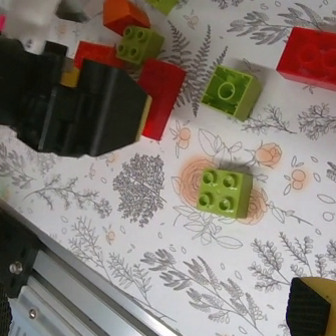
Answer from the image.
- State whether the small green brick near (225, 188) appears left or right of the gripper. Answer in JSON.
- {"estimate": "right"}
